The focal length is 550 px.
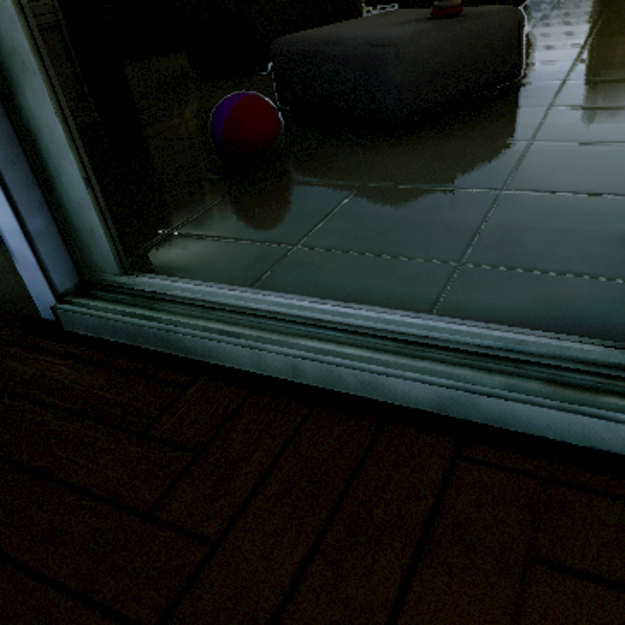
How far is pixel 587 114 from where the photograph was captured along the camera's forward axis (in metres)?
2.32

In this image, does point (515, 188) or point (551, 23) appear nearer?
point (515, 188)

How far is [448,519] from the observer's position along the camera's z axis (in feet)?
2.64

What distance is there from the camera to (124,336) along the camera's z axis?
1.34 m

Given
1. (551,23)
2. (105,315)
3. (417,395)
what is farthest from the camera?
(551,23)

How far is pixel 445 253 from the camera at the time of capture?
149 cm

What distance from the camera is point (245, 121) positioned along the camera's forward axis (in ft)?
7.06

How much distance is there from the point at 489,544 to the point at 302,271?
928mm

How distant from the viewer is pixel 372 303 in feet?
4.37

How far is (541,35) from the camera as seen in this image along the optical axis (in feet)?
13.3

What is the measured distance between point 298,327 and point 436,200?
856 millimetres

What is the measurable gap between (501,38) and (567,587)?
2.62 meters

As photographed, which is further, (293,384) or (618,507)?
(293,384)

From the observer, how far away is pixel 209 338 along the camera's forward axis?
3.93 feet

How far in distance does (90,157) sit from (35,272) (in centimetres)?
141

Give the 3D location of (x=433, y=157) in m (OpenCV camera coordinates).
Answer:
(0.48, -0.60, 2.15)

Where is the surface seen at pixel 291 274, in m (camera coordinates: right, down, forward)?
(-0.05, -0.10, 1.52)

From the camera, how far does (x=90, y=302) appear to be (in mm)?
1423

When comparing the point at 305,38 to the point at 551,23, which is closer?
the point at 305,38

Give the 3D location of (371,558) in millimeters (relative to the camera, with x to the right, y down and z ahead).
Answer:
(85, 350, 771)

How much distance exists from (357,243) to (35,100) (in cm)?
87

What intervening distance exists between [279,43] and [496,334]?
2.39 meters

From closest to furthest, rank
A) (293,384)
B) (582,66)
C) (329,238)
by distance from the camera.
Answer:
1. (293,384)
2. (329,238)
3. (582,66)
